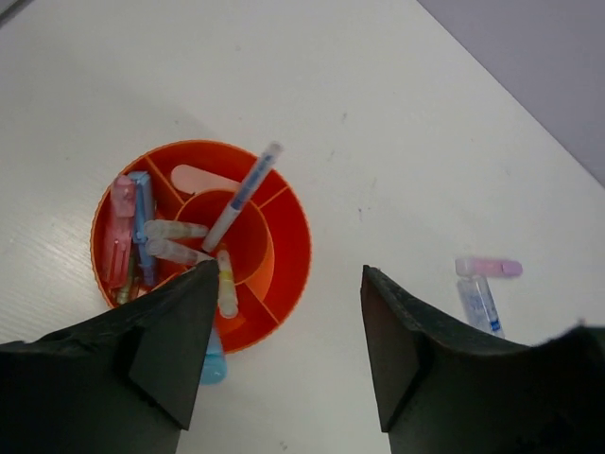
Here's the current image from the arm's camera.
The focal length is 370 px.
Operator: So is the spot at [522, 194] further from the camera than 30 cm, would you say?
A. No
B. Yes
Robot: B. Yes
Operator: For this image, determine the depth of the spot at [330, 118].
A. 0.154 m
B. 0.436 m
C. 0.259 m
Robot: B. 0.436 m
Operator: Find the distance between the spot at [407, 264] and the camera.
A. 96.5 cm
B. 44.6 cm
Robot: B. 44.6 cm
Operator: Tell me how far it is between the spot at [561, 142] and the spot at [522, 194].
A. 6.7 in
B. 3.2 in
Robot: A. 6.7 in
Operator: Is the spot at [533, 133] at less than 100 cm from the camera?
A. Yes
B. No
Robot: A. Yes
